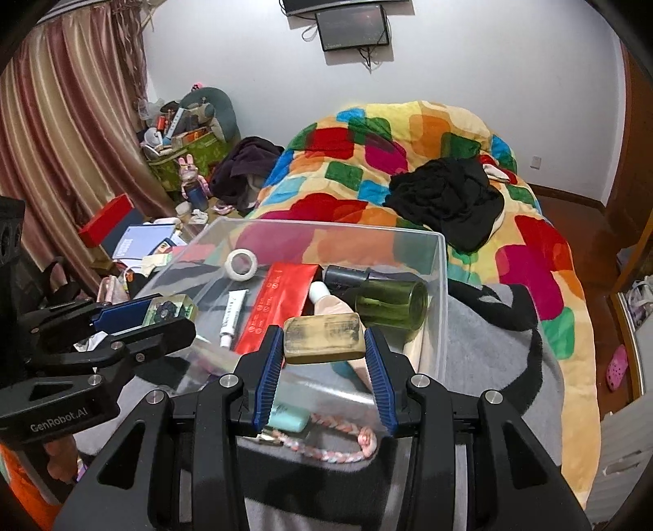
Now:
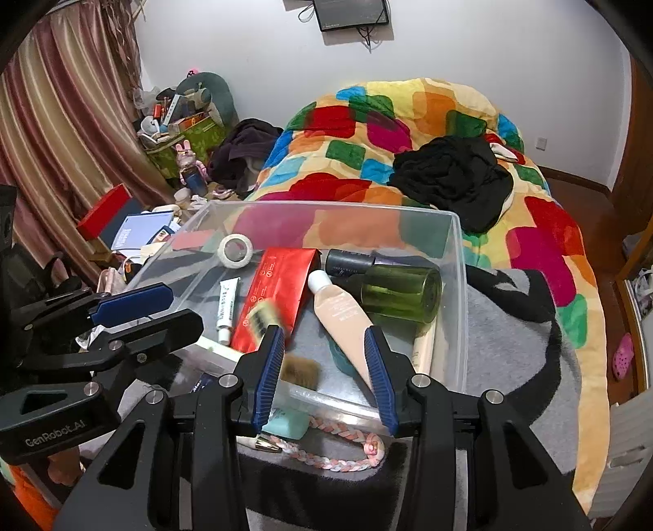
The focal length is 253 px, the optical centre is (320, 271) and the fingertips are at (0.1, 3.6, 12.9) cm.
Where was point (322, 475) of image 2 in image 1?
[320, 466]
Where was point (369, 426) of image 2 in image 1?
[363, 420]
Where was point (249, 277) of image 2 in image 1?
[254, 288]
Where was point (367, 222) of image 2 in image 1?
[362, 242]
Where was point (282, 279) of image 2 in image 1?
[287, 290]
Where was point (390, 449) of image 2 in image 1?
[382, 441]
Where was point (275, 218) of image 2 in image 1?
[277, 236]
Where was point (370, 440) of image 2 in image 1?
[363, 432]
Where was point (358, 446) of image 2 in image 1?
[353, 439]
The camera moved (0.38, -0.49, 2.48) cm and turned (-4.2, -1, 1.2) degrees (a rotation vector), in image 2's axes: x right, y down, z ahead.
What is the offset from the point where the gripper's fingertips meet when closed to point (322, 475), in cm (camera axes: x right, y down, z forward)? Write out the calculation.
Same point in image 1: (320, 466)
Lens distortion: too large to triangulate
Depth ≈ 12.4 cm
Right of the camera ≈ 0.1 cm
Down from the camera ≈ 13.2 cm
From the fingertips = (right, down, depth) - fingertips = (0.1, 13.2, 12.4) - (0.1, 3.6, 12.9) = (0.0, 9.6, -0.5) cm
Is that point where the fingertips would close? no
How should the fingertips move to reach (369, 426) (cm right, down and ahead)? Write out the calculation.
Same point in image 1: (363, 420)
Lens distortion: too large to triangulate
Depth ≈ 12.2 cm
Right of the camera ≈ 2.7 cm
Down from the camera ≈ 8.8 cm
From the fingertips = (right, down, depth) - fingertips = (2.7, 8.8, 12.2) - (0.1, 3.6, 12.9) = (2.6, 5.2, -0.7) cm
Is that point where the fingertips would close? no
